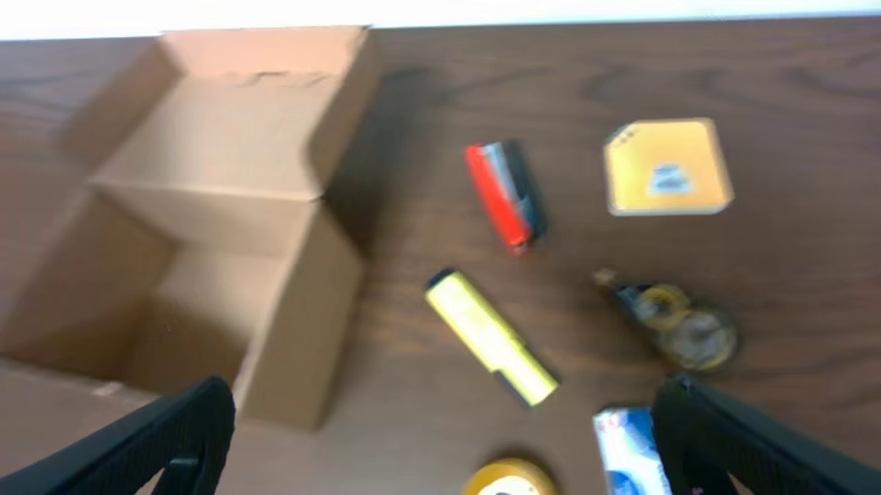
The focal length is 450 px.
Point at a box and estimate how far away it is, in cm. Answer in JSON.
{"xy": [190, 286], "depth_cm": 38.6}
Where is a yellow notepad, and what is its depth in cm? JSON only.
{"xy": [665, 162], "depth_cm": 34.6}
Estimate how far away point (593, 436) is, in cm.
27.8
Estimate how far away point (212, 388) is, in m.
0.089
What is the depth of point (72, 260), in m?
0.322
